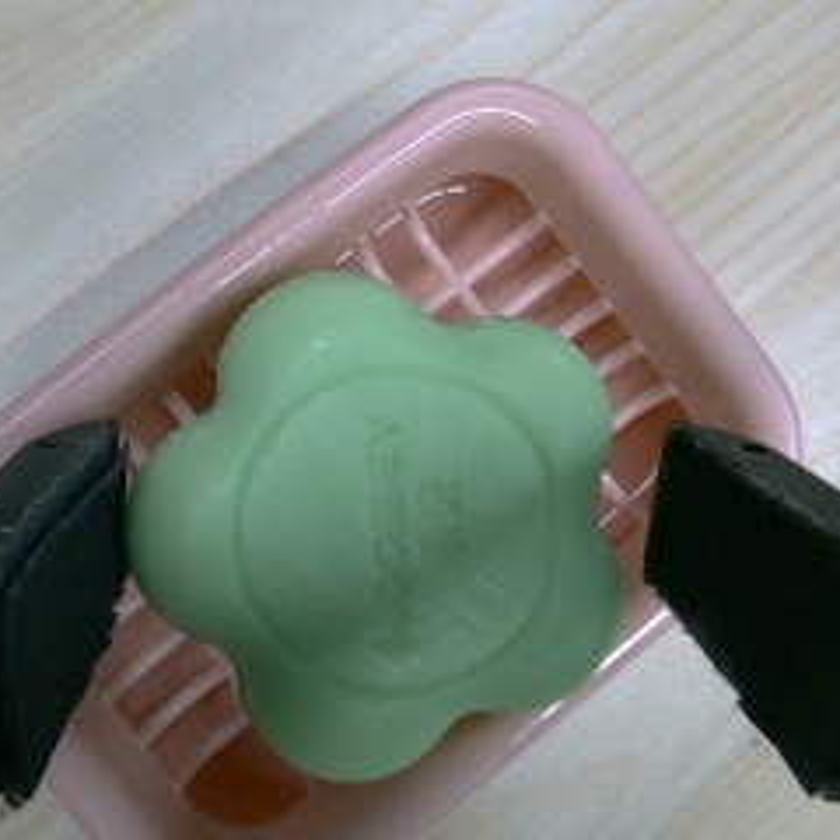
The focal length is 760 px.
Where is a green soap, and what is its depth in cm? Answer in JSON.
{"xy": [365, 544], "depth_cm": 8.7}
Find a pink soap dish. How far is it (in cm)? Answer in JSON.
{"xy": [484, 204], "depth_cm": 12.5}
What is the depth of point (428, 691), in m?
0.09
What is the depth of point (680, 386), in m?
0.13
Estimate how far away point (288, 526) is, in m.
0.09
